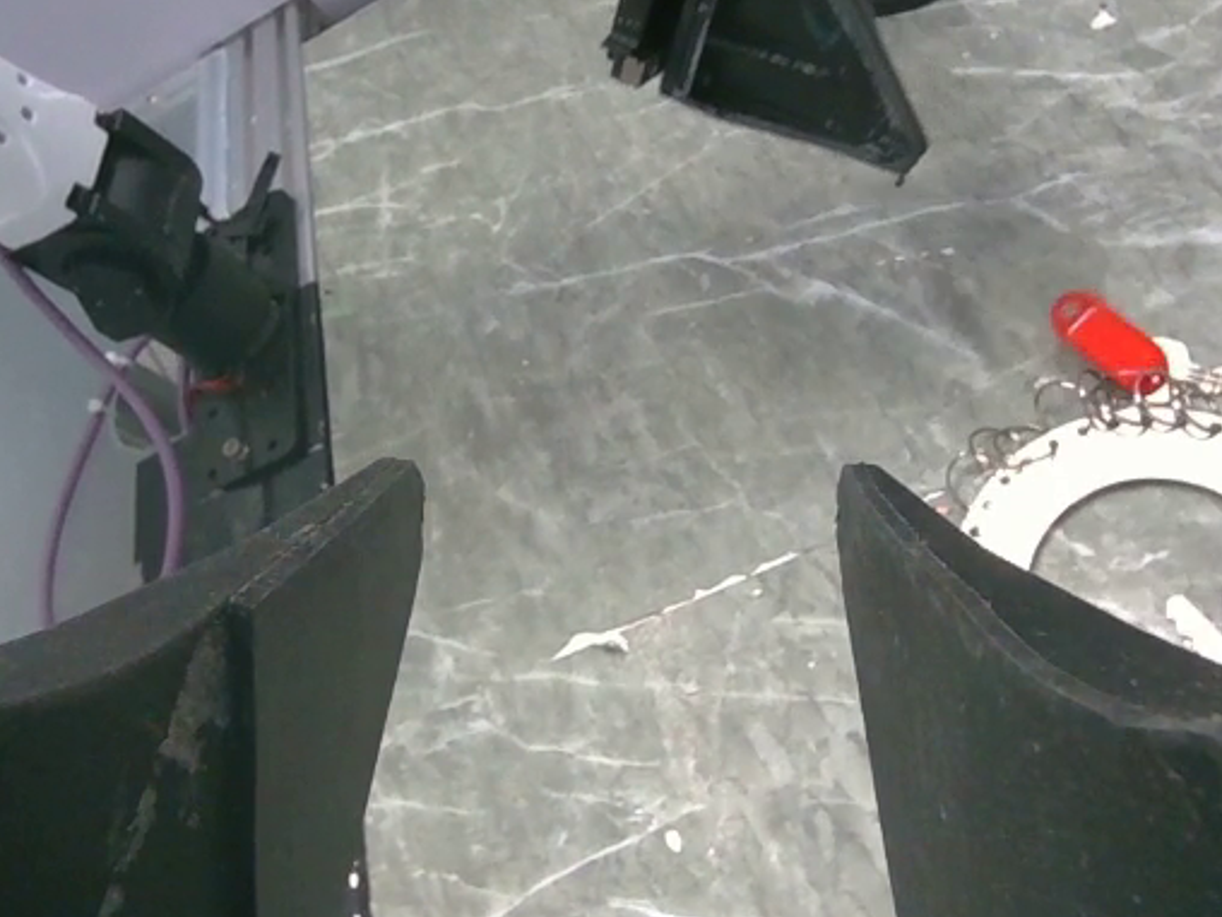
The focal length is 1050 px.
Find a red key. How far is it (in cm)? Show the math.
Pixel: (1093, 330)
Edges: (1056, 299), (1162, 384)
Span in pixels = √((1162 − 1056)² + (384 − 299)²) = 136 px
Physical span ≈ 5.0 cm
Depth = focal length × physical span / span in pixels = 1050 × 5.0 / 136 = 38.6 cm
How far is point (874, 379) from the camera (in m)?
0.439
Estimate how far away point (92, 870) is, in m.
0.066
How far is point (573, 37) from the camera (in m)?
0.627
